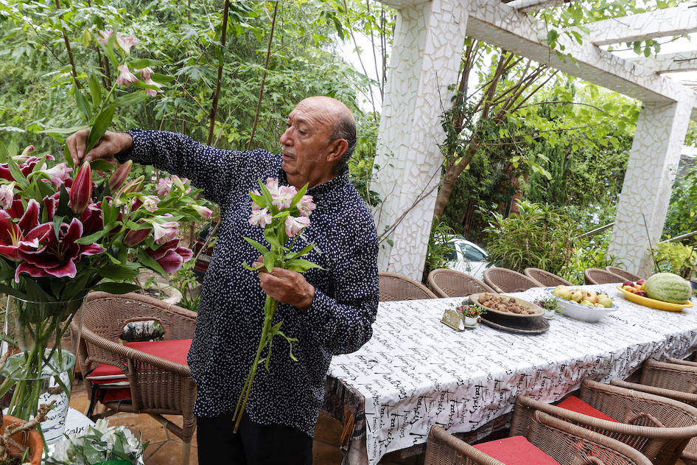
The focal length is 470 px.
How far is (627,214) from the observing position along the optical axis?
5628mm

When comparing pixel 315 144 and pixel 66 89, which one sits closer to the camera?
pixel 315 144

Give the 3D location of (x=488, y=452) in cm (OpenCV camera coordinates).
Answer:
(53, 82, 181)

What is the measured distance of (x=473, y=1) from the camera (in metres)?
3.32

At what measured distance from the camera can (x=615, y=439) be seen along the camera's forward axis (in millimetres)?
1751

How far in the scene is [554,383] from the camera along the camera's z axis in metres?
2.14

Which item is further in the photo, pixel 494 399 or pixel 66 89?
pixel 66 89

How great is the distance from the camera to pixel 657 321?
3.04m

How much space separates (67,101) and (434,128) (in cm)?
254

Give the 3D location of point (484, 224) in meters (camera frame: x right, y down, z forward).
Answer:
(2.45, -0.16, 8.44)

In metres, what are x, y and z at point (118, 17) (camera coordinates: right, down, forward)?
(-1.20, -1.13, 2.42)

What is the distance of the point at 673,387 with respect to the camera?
8.38 ft

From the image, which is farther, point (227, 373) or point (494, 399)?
point (494, 399)

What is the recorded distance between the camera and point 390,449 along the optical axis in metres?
1.70

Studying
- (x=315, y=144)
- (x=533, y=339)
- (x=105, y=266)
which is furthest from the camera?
(x=533, y=339)

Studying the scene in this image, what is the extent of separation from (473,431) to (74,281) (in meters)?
1.73

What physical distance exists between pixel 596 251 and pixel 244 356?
5.67m

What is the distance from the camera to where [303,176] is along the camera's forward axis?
1.31 m

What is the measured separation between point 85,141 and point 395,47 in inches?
121

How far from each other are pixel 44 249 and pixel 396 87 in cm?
315

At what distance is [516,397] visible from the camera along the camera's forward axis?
2018 millimetres

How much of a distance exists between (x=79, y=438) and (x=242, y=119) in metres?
3.69

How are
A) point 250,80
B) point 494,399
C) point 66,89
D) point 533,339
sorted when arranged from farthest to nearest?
point 250,80 → point 66,89 → point 533,339 → point 494,399
